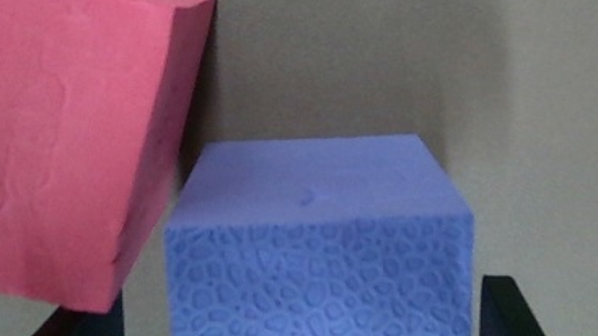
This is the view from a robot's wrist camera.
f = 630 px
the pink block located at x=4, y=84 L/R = Left.
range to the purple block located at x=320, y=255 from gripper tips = 0.049 metres.
